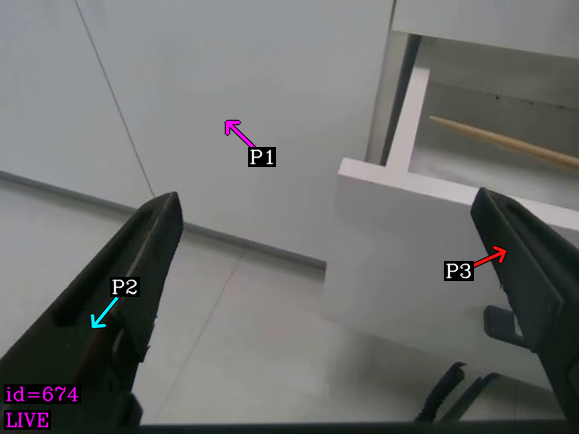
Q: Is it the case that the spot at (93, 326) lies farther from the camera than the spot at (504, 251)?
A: no
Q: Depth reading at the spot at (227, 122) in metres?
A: 0.536
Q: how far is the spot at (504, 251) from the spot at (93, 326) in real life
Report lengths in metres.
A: 0.106
